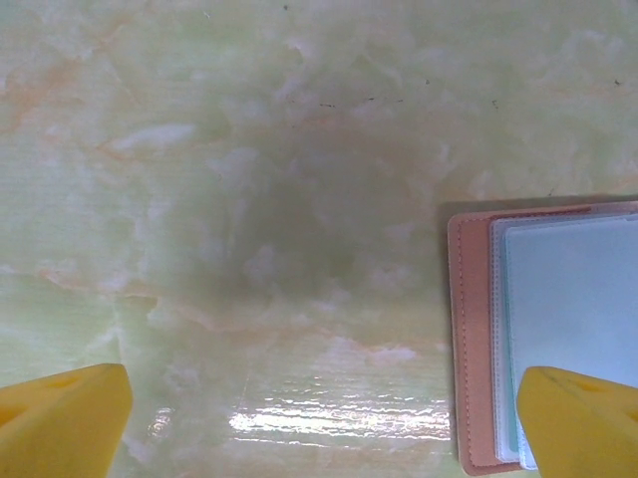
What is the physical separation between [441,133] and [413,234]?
0.136 ft

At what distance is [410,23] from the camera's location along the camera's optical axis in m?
0.153

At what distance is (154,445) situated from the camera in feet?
0.494

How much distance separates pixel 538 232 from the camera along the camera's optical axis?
15.4 cm

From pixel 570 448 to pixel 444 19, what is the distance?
0.492 feet

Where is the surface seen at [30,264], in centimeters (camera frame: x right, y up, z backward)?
(-10.8, -1.0, -14.5)

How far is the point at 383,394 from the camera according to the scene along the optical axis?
15.7 cm

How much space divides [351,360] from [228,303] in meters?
0.053

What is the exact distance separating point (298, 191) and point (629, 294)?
14.1 cm

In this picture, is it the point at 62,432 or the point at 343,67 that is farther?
the point at 343,67

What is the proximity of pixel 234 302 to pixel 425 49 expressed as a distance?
12.4cm

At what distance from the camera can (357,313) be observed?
0.155m

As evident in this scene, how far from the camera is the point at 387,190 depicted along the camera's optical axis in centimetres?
15.4

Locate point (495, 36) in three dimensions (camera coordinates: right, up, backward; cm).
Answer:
(7.1, 8.1, -15.6)

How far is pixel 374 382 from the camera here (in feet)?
0.512

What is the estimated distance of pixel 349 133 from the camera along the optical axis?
152mm

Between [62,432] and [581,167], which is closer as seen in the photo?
[62,432]

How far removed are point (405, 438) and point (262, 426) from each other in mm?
58

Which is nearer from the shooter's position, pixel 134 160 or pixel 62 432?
pixel 62 432

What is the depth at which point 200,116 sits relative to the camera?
0.148 meters

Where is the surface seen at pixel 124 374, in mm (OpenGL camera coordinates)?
(-46, -32, -91)
